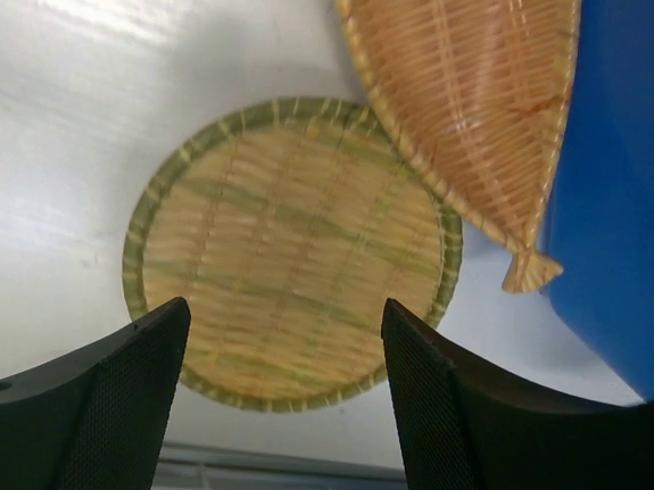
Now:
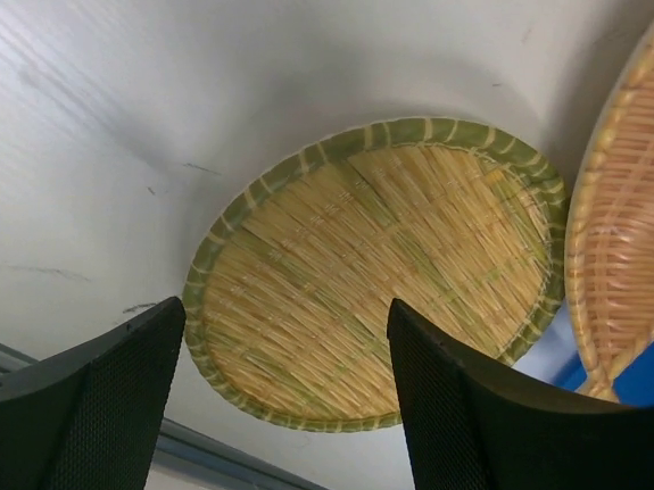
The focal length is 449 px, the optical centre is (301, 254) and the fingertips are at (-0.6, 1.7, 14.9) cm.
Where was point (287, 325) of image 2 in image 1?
[241, 323]
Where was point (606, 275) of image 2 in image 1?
[484, 160]
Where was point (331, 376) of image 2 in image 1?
[309, 353]
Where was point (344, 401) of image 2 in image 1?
[333, 371]
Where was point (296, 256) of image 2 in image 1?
[208, 265]
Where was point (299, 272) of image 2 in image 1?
[219, 276]
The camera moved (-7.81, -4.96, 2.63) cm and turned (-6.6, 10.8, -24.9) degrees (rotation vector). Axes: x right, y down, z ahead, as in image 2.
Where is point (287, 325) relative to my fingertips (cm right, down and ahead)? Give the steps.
Match in image 1: (241, 323)
Lens distortion: small
Without the rotation = (241, 323) rotated by (6.6, -10.8, 24.9) degrees = (141, 223)
Parallax in x = 141 - 287 = -146 px
Pixels from centre = 141 - 301 = -160 px
Depth = (focal length * move right - pixels from centre * move ahead) / parallax = (449 * (-7.81) - (-160) * 2.63) / (-146) = (-3506.69 - (-420.8)) / (-146) = -3085.89 / (-146) = 21.1 cm
Right of the camera = (x - centre x) * depth / focal length = (287 - 301) * 21.1 / 449 = -0.7 cm
Down from the camera = (y - centre y) * depth / focal length = (325 - 254) * 21.1 / 449 = 3.3 cm
From the fingertips = (right, down, depth) - fingertips = (-0.7, 3.3, 21.1) - (-0.6, 1.7, 14.9) = (-0.1, 1.6, 6.2) cm
Would the fingertips close on that exact spot? no
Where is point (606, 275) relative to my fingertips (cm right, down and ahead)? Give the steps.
Match in image 1: (484, 160)
Lens distortion: small
Without the rotation = (484, 160) rotated by (6.6, -10.8, 24.9) degrees = (428, 179)
Parallax in x = 428 - 606 = -178 px
Pixels from centre = 428 - 301 = 127 px
Depth = (focal length * move right - pixels from centre * move ahead) / parallax = (449 * (-7.81) - 127 * 2.63) / (-178) = (-3506.69 - 334.01) / (-178) = -3840.7 / (-178) = 21.6 cm
Right of the camera: about 14.9 cm
Down from the camera: about 1.0 cm
From the fingertips = (right, down, depth) - fingertips = (14.9, 1.0, 21.6) - (-0.6, 1.7, 14.9) = (15.5, -0.7, 6.7) cm
Would the fingertips close on that exact spot? no
